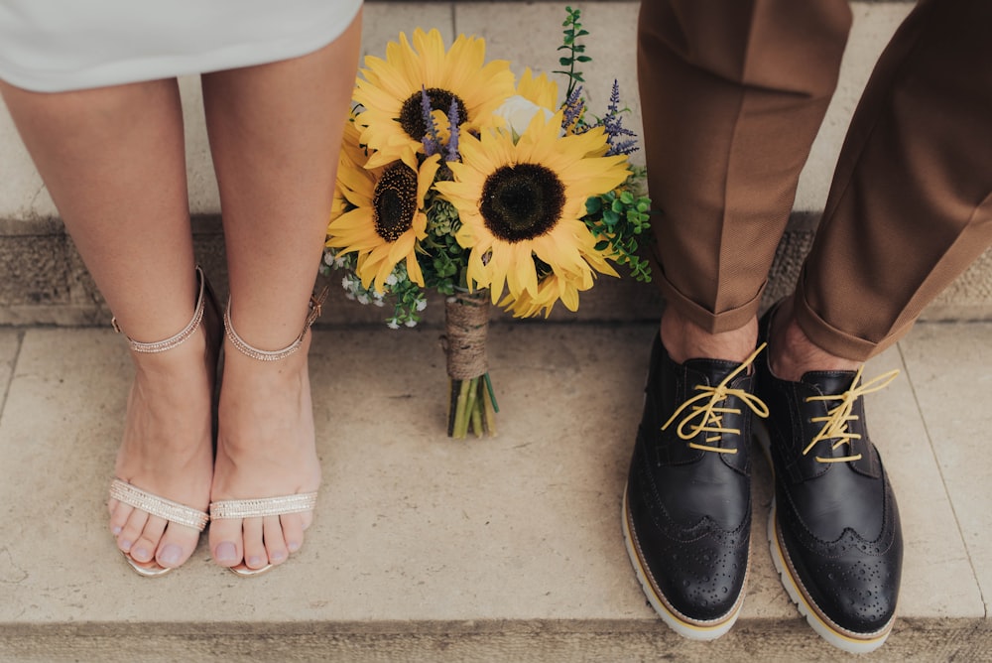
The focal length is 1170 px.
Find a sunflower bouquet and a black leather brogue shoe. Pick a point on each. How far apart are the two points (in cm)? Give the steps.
Sunflower bouquet: pixel (479, 196), depth ≈ 87.3 cm
Black leather brogue shoe: pixel (830, 505), depth ≈ 97.2 cm
Offset across the image ≈ 38.1 cm
Depth offset = 97.2 - 87.3 = 9.9 cm
Total distance = √(offset across the image² + depth offset²) = √(38.1² + 9.9²) = 39.4 cm
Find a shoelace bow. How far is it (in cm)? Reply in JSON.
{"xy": [715, 410], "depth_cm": 99.0}
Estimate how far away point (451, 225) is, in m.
0.881
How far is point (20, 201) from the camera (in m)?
1.094
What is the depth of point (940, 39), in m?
0.840
